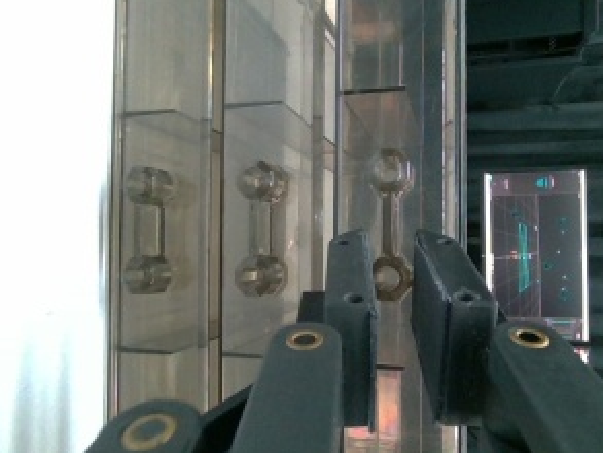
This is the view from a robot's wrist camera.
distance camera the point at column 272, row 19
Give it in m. That's 0.127 metres.
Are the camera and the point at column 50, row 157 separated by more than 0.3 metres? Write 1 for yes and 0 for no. 0
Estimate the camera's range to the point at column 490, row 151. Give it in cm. 183.6 centimetres from the camera.
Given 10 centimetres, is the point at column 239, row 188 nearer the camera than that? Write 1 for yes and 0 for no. 0
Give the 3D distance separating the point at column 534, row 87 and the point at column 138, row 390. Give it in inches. My estimate is 72.3 inches.
